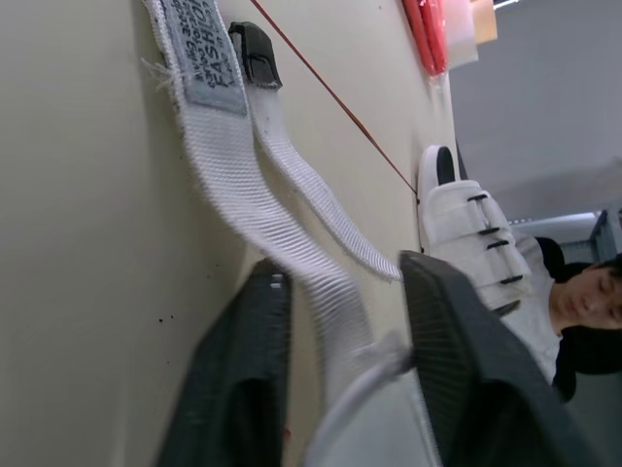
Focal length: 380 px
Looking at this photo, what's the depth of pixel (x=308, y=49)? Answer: 0.163 meters
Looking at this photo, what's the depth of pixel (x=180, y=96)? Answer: 0.087 meters
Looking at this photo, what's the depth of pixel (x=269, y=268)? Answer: 0.088 meters
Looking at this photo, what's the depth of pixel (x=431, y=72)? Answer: 0.449 meters
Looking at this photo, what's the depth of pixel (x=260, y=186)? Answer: 0.101 meters
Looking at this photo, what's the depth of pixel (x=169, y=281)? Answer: 0.080 meters
